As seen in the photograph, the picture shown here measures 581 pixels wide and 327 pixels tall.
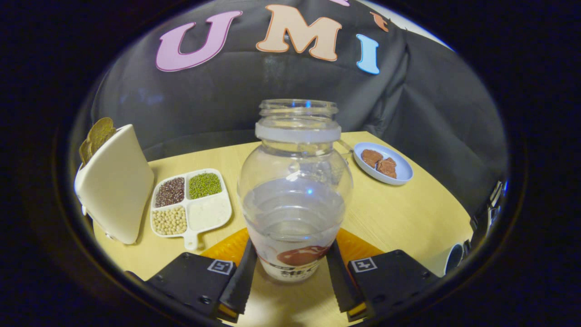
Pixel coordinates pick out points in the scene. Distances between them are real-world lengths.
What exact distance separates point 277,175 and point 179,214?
17.3cm

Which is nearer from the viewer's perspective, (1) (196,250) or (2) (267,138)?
(2) (267,138)

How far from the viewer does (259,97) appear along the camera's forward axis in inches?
16.46

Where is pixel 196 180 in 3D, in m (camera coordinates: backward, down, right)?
(-0.201, 0.020, -0.156)

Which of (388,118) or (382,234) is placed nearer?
(382,234)

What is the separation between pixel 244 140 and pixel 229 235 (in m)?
0.400

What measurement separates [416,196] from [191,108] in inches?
26.71

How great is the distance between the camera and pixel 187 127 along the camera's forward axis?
367 mm

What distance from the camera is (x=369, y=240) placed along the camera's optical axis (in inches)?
6.78

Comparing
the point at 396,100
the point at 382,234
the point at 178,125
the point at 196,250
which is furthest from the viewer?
the point at 396,100

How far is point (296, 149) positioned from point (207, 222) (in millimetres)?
159

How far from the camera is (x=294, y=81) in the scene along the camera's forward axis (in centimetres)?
43.3

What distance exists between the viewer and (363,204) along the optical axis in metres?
0.238

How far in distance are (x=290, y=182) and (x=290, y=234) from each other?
0.101 feet

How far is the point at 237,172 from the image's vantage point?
0.849ft

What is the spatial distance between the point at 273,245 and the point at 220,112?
46.5 centimetres

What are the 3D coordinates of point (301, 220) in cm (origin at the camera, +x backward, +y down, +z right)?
(-6.8, 2.8, 0.4)

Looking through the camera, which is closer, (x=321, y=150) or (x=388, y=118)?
(x=321, y=150)

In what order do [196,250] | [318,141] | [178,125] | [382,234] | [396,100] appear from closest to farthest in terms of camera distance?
[318,141] → [196,250] → [382,234] → [178,125] → [396,100]

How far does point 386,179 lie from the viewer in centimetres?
28.4

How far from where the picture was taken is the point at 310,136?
63 millimetres

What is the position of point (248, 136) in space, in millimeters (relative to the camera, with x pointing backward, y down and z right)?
(-486, -128, -155)

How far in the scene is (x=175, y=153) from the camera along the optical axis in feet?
1.279
